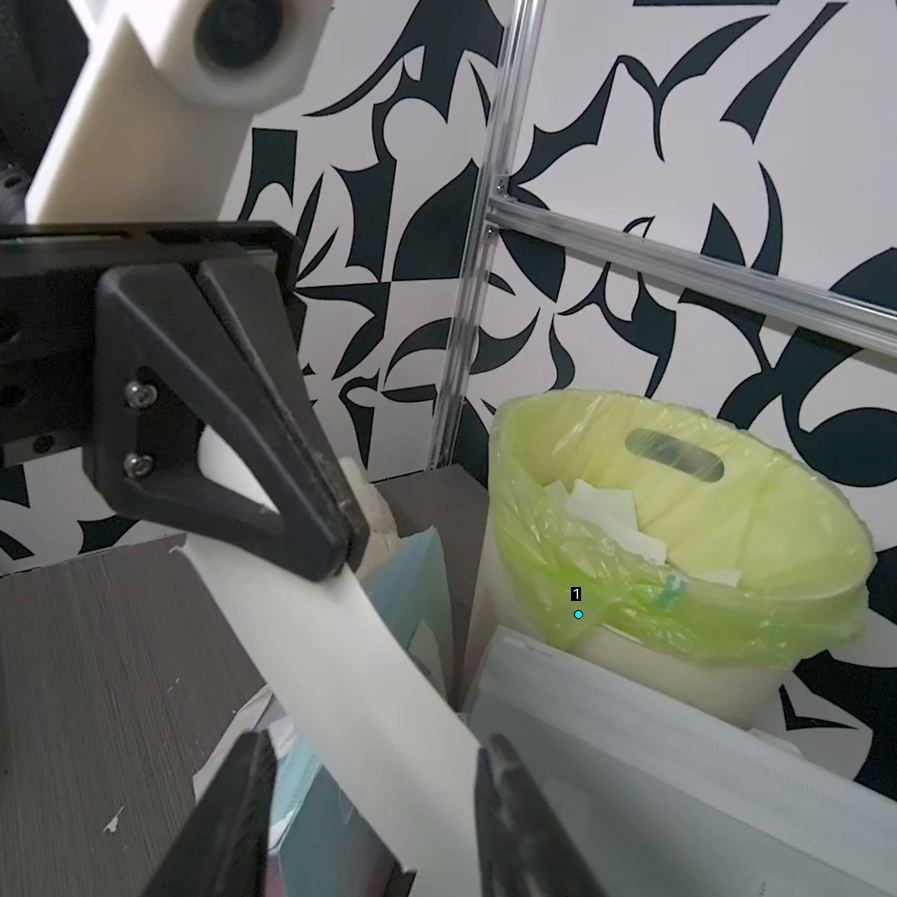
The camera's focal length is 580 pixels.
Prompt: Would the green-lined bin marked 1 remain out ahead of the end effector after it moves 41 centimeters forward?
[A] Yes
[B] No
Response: B

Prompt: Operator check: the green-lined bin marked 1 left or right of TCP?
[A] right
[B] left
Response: A

